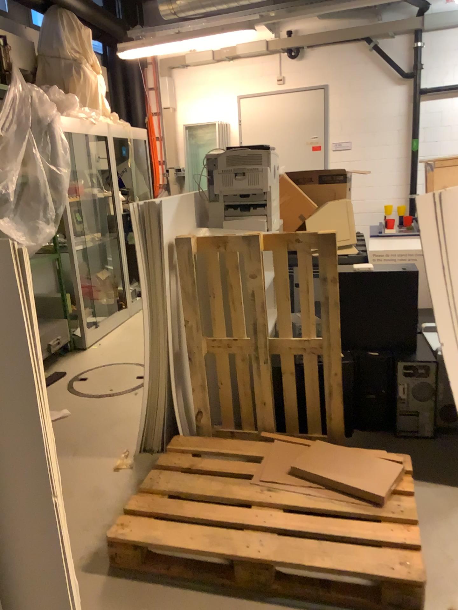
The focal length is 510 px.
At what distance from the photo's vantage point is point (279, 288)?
2.52 metres

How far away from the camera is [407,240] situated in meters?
3.94

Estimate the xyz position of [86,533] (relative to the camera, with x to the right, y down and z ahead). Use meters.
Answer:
(-0.63, 1.04, 2.23)

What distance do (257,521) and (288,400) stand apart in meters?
0.82

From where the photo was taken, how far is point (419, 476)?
2.47 meters

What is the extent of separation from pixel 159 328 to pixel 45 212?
1.92 metres

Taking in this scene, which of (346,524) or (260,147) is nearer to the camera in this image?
(346,524)

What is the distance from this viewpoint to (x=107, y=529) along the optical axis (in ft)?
7.31

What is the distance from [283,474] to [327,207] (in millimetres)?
2220

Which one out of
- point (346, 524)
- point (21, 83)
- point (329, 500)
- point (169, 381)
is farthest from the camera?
point (21, 83)

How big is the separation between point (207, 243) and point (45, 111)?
2.18m

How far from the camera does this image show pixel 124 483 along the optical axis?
8.34ft

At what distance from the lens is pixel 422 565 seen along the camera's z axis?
1915 millimetres

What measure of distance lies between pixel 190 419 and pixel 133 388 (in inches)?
38.4

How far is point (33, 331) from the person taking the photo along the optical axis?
3.78 ft

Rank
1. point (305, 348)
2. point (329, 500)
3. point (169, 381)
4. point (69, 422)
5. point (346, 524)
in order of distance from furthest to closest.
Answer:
point (69, 422), point (169, 381), point (305, 348), point (329, 500), point (346, 524)

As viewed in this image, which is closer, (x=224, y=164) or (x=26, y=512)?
(x=26, y=512)

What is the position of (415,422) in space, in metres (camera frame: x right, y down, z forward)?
(1.03, 0.68, 2.78)

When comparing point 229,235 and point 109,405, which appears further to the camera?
point 109,405

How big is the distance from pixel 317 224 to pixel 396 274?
1.18 metres

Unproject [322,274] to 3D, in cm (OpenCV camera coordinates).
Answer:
(47, -12, 252)

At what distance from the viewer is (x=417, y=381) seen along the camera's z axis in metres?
2.74

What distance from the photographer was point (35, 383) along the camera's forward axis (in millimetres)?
1174
